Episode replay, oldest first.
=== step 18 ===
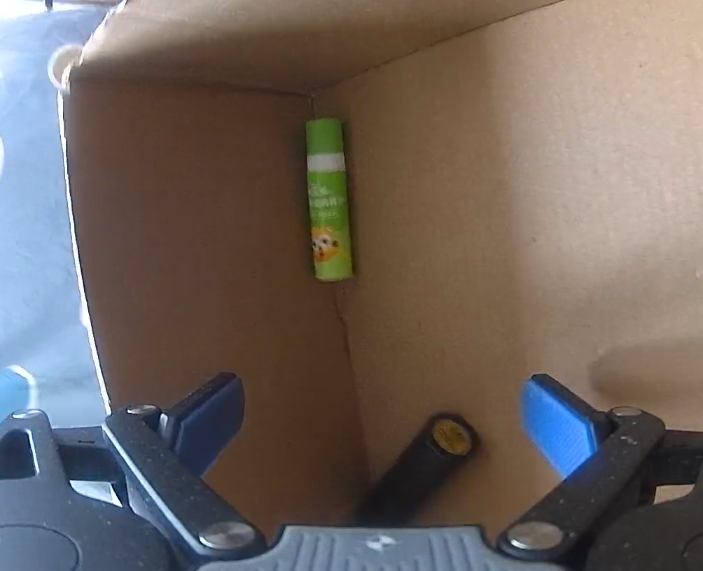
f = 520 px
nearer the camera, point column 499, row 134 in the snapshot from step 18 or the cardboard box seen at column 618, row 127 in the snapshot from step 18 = cardboard box seen at column 618, row 127 in the snapshot from step 18
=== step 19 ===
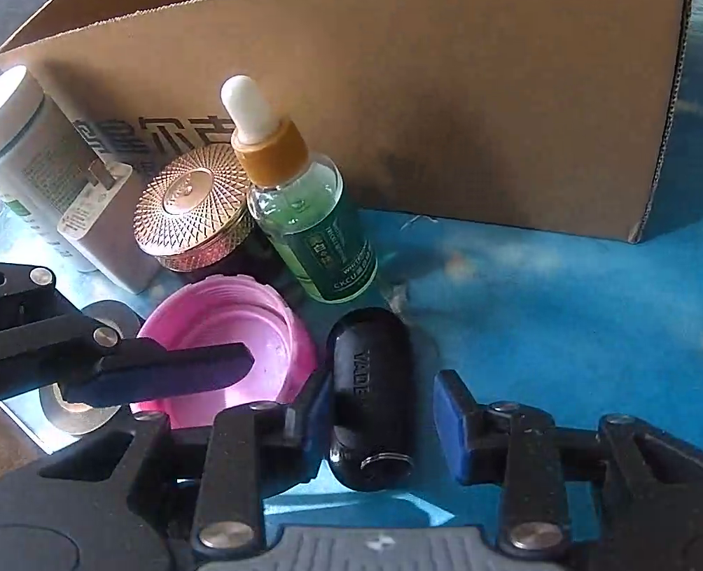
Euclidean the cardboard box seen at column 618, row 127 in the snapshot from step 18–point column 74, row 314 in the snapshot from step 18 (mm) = 1244
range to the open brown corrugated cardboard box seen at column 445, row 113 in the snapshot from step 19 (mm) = 167
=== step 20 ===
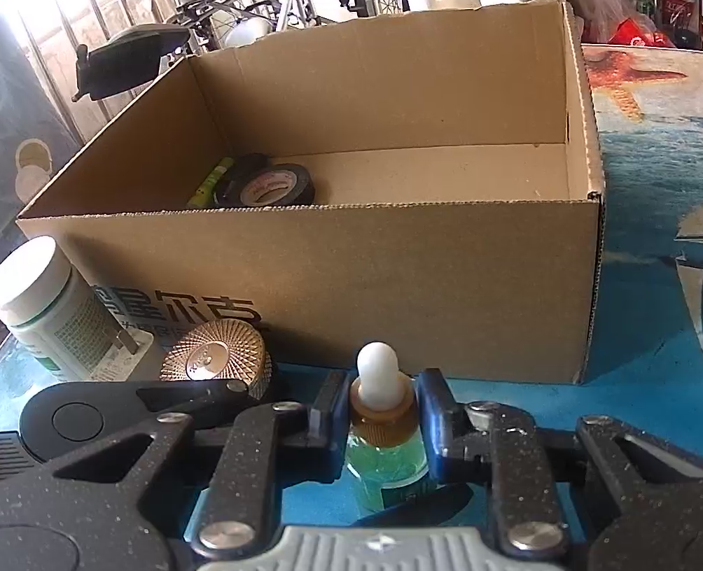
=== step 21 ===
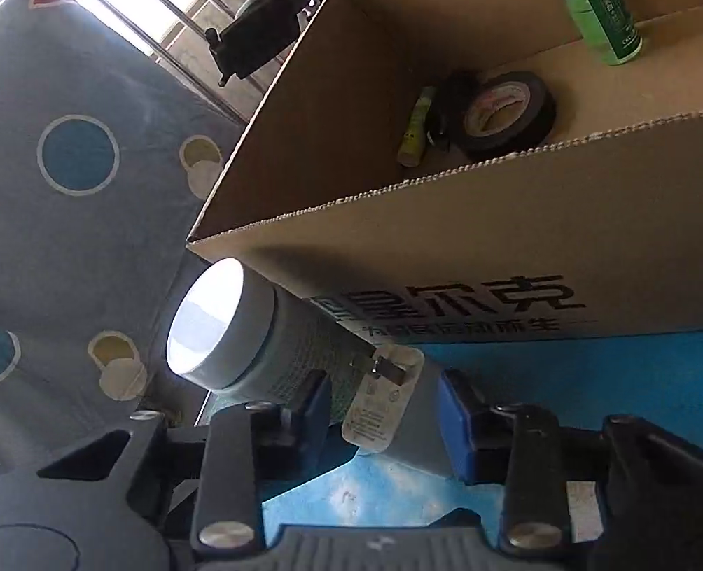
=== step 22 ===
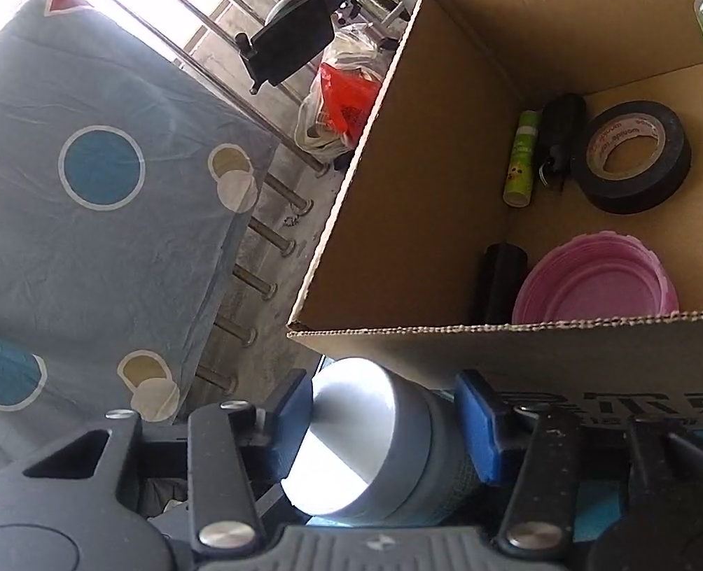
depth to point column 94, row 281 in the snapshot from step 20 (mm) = 301
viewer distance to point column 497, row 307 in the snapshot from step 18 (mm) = 213
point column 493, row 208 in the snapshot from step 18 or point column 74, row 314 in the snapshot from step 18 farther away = point column 74, row 314 in the snapshot from step 18
